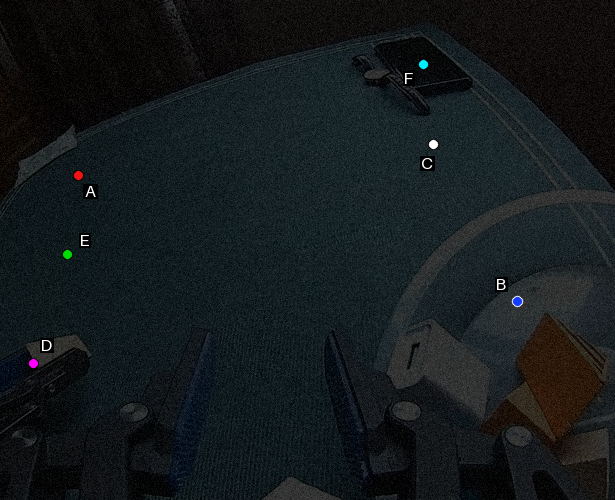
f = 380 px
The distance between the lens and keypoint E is 13.1 inches.
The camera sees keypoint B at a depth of 7.3 inches.
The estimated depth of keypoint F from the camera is 15.2 inches.
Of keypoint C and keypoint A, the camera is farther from keypoint A.
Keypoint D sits 7.5 inches from the camera.
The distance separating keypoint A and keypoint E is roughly 7.2 inches.
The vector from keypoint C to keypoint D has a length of 13.3 inches.
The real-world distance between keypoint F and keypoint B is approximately 12.3 inches.
